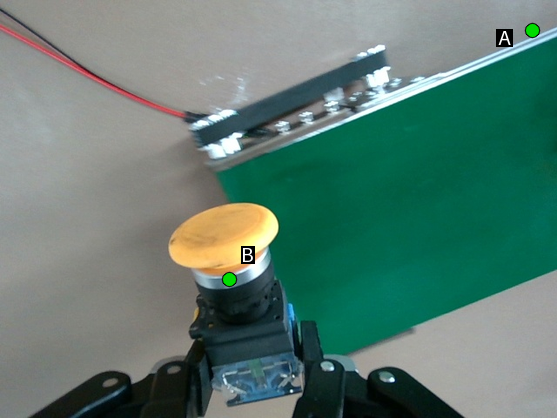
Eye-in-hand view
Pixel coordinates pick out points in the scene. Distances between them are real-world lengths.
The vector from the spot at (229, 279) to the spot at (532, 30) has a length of 0.28 meters.
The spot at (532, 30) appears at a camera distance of 0.24 meters.
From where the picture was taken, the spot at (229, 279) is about 0.11 meters away.
